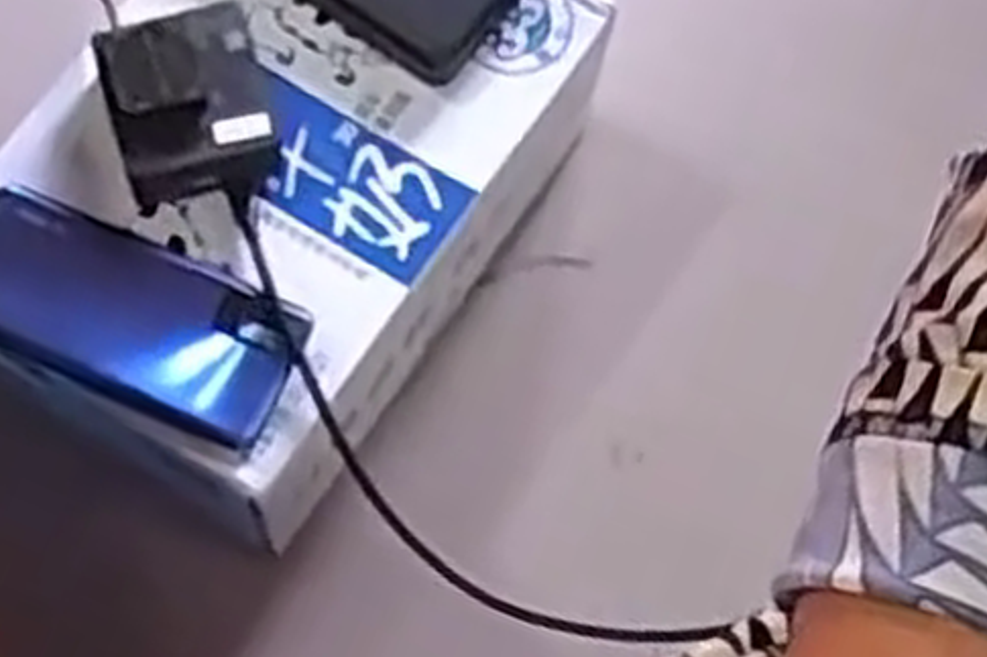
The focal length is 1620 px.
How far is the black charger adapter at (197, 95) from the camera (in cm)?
75.7
